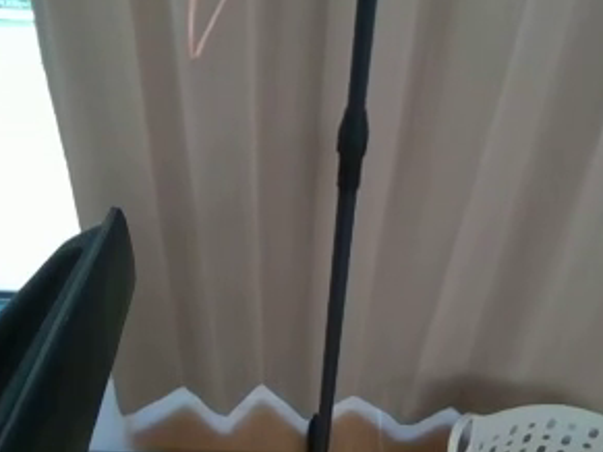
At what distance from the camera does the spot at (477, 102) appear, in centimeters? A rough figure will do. 93 cm
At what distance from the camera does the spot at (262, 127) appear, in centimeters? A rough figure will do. 99 cm
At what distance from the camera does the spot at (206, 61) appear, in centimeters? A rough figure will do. 90 cm
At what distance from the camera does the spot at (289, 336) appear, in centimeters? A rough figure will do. 126 cm
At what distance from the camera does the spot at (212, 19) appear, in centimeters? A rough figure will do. 84 cm
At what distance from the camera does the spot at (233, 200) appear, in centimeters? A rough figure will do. 105 cm
